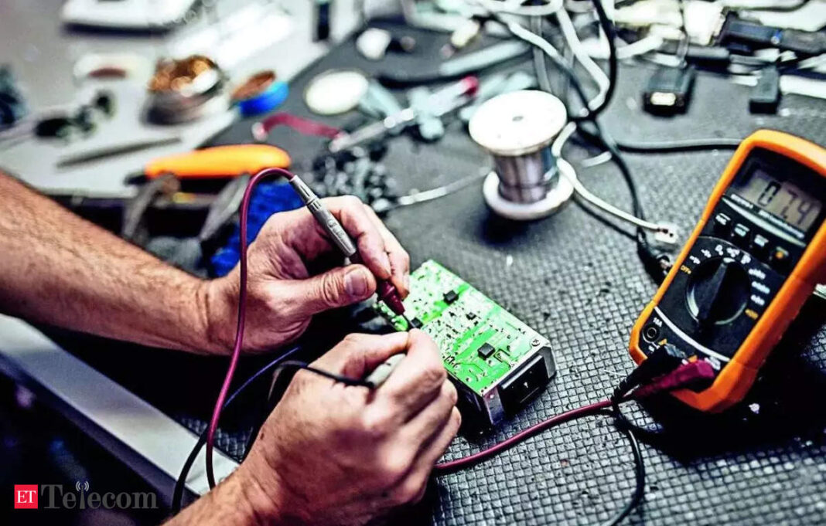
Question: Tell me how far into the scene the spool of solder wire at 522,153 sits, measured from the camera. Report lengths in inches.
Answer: 26.2

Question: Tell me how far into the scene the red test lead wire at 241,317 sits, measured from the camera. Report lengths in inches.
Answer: 24.6

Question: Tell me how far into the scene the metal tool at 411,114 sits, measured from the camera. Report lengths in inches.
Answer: 31.7

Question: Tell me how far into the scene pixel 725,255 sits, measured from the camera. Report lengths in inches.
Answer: 22.6

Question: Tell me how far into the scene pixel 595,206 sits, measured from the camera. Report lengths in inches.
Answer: 27.8

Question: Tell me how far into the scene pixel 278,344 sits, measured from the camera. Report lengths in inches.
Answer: 25.3

